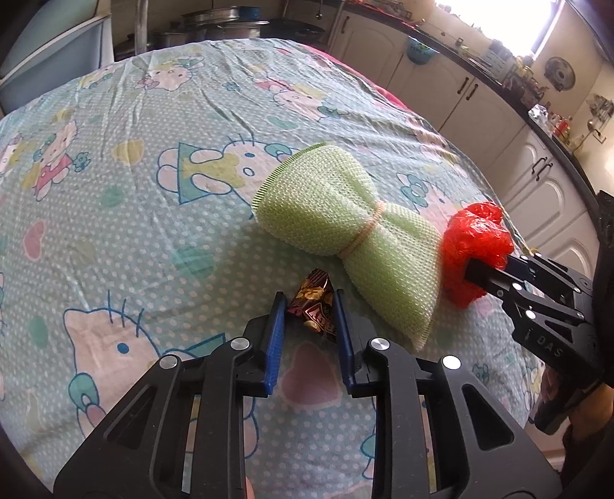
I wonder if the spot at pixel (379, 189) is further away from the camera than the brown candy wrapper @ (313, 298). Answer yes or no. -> yes
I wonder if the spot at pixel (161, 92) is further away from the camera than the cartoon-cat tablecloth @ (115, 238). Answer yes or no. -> yes
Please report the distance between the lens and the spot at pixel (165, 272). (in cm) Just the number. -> 11.2
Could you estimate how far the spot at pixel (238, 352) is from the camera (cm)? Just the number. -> 7.2
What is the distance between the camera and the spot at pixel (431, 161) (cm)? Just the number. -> 24.8
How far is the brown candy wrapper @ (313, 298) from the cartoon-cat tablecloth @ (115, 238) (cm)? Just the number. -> 12.5
